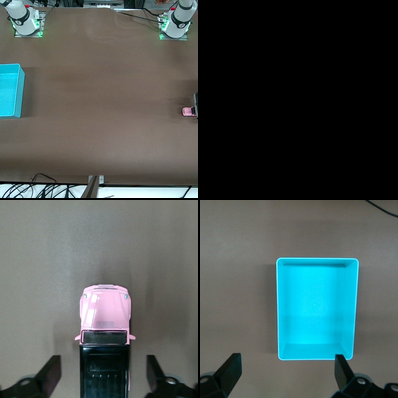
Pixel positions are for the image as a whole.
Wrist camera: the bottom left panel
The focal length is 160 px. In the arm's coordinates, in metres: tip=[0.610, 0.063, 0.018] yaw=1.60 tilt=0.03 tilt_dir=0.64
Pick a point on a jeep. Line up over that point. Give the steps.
Jeep: at (105, 322)
Where the gripper would land: (103, 360)
Error right in the picture ≈ 0.003 m
Error up in the picture ≈ 0.041 m
Picture right, in the arm's axes = (cos(yaw), sin(yaw)) = (cos(1.60), sin(1.60)) = (-0.029, 1.000)
Picture up, in the arm's axes = (-sin(yaw), cos(yaw)) = (-1.000, -0.029)
Move = error right × picture right + error up × picture up = 0.003 × (-0.029, 1.000) + 0.041 × (-1.000, -0.029) = (-0.041, 0.002) m
Target = tip + move = (0.610, 0.063) + (-0.041, 0.002) = (0.569, 0.065) m
Length of the move = √((-0.041)² + 0.002²) = 0.041 m
Lined up before moving (within 0.02 m)? 0.041 ≥ 0.02, so no
